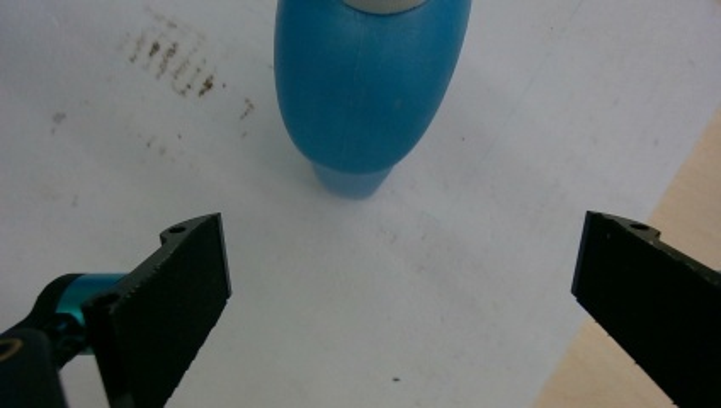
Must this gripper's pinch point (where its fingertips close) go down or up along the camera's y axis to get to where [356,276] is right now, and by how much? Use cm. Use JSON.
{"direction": "down", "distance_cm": 4.3}

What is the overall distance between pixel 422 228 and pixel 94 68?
0.253 metres

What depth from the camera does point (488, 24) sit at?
0.265 metres

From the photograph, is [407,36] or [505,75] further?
[505,75]

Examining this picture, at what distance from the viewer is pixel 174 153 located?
0.830 ft

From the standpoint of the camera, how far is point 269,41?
25.9 centimetres

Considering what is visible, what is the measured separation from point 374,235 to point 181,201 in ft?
0.441

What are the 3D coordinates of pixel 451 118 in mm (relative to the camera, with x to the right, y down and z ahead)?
(64, -60, 261)

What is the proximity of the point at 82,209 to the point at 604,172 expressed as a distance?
364mm

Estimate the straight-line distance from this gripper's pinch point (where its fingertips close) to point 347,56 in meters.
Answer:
0.050

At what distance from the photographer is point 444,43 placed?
89 mm

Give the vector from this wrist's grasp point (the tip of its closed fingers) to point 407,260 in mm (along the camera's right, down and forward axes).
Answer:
(24, 33, 142)

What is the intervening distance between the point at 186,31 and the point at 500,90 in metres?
0.226

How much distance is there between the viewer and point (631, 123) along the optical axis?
0.264 meters

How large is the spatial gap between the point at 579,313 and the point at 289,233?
0.209m

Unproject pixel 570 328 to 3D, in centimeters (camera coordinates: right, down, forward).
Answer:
(14.7, 8.8, 25.7)

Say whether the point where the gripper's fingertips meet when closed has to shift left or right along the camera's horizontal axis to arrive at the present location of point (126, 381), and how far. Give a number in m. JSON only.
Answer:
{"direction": "left", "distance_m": 0.047}

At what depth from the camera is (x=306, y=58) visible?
0.089m

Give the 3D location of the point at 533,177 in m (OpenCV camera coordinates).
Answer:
(0.122, -0.018, 0.261)

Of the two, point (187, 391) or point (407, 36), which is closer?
point (407, 36)

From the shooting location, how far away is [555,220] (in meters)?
0.260

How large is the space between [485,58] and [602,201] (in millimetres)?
132

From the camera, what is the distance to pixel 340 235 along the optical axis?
25.4cm

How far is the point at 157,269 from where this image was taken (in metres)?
0.070

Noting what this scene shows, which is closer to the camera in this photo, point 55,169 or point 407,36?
point 407,36
